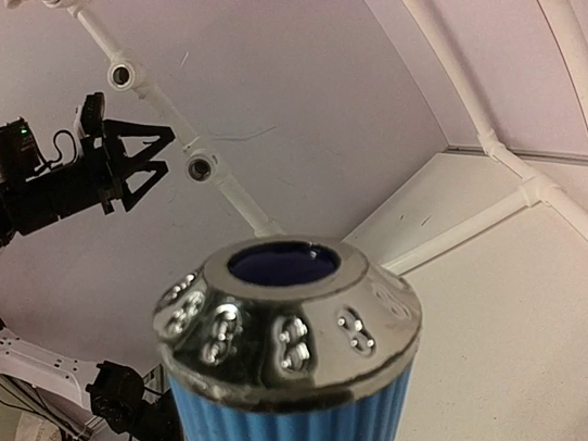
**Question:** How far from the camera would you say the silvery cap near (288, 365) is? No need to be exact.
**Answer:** 5 centimeters.

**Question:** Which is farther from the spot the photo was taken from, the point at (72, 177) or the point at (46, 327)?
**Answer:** The point at (46, 327).

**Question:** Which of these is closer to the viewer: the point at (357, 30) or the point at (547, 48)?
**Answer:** The point at (547, 48).

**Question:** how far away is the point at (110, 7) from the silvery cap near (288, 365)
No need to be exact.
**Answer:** 70 centimeters.

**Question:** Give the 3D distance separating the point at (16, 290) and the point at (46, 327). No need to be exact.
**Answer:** 9 centimeters.

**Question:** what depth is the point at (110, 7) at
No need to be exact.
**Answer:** 53 centimeters.

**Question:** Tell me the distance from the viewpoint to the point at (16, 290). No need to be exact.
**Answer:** 57 centimeters.

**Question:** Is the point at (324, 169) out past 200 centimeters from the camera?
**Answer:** No.

